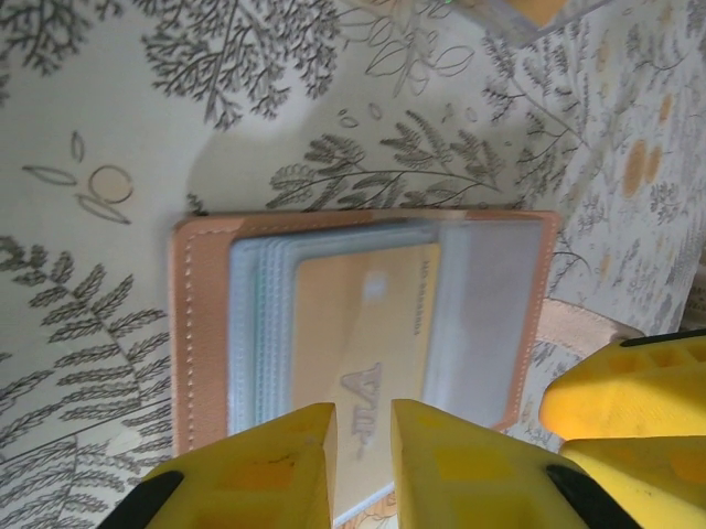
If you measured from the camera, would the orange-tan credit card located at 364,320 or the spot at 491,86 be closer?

Between the orange-tan credit card located at 364,320 and the spot at 491,86, the one more in the foreground is the orange-tan credit card located at 364,320.

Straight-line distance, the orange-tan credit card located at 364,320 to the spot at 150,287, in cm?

From the orange-tan credit card located at 364,320 to the spot at 150,287 it is 5.5 cm.

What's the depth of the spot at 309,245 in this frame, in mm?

Seen from the camera, the spot at 309,245 lies at a depth of 102 mm.

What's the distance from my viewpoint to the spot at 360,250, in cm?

The z-distance from the camera to the spot at 360,250 is 11.3 cm.

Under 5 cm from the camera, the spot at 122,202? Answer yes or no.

no

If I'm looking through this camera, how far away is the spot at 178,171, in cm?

From where the picture was taken, the spot at 178,171 is about 9.1 cm away.

